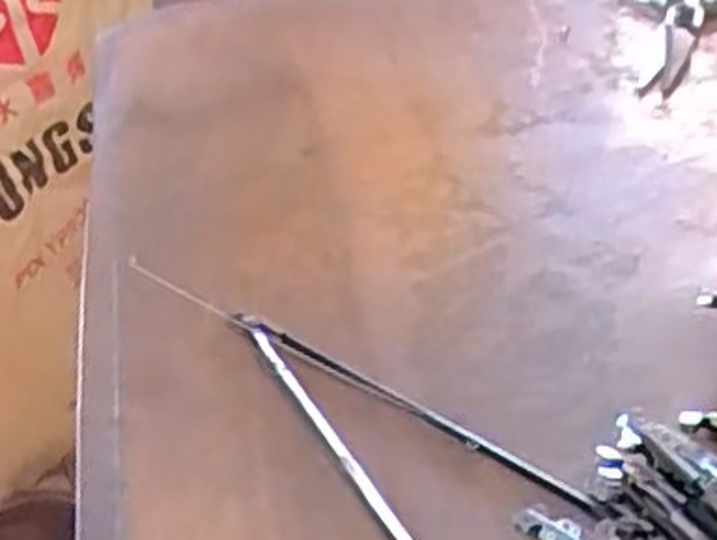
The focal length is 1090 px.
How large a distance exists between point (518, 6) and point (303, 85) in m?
0.140

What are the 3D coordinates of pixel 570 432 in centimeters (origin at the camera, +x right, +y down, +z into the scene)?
(6.9, 5.3, 35.8)

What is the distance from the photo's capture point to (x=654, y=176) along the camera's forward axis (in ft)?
1.607

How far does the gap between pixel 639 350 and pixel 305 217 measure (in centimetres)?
16.1

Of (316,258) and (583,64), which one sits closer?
(316,258)

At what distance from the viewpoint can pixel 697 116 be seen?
529 millimetres

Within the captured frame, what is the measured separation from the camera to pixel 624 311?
407 mm

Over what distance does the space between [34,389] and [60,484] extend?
10.0 centimetres

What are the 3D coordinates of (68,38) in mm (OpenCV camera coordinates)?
(-256, -205, 960)

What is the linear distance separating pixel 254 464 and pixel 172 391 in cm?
5.0

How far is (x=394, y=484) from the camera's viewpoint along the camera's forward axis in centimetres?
34.2

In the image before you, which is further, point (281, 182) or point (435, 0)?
point (435, 0)

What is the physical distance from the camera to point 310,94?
0.590 metres

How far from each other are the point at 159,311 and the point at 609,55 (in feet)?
0.965

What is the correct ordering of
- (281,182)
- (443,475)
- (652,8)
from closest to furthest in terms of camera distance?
1. (443,475)
2. (281,182)
3. (652,8)

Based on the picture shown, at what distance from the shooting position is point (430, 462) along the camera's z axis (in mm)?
350

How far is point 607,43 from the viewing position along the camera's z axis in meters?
0.593

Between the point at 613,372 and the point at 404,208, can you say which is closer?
the point at 613,372

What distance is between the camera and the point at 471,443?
0.355 m

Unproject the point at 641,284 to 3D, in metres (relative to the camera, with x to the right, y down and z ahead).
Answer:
(0.108, 0.006, 0.421)

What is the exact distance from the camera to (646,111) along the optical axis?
53.5 cm

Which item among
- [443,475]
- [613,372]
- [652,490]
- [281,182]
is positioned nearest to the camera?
[652,490]

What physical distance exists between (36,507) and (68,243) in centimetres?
25.7
